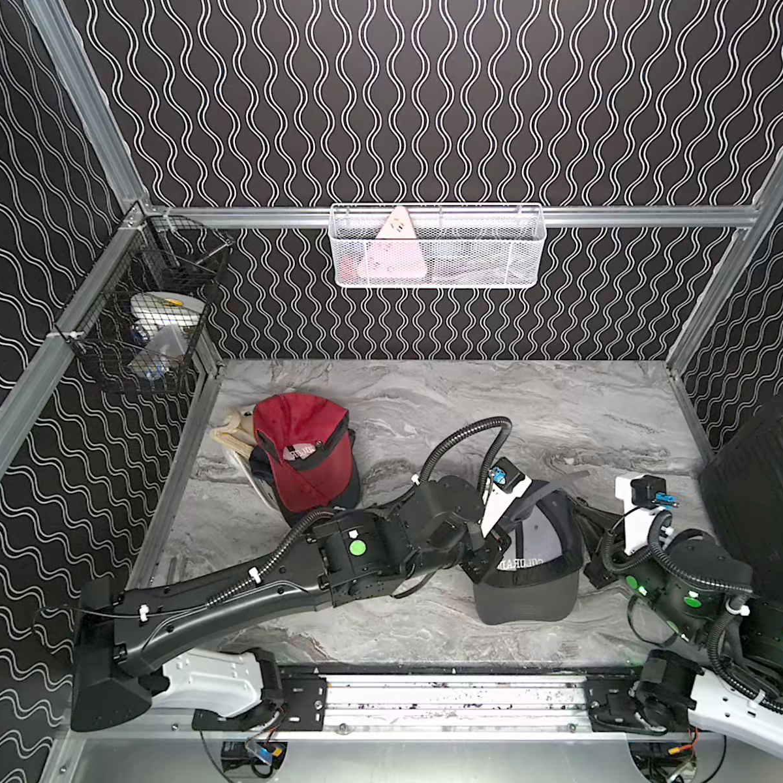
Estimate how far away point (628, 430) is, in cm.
110.3
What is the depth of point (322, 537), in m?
0.477
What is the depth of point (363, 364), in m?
1.230
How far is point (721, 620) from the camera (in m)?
0.460
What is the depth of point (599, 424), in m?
1.115
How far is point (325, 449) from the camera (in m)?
0.945
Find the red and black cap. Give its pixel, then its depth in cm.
(305, 445), 95.3 cm
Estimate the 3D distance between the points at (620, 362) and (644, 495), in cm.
80.1
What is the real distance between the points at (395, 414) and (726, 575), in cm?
76.6
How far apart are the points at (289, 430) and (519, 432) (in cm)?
50.5
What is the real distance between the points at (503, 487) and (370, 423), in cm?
60.3
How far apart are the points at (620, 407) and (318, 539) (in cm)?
89.9
